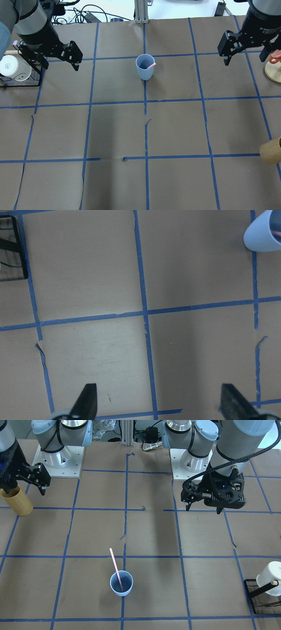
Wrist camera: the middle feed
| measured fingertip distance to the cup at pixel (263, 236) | 12.9 inches |
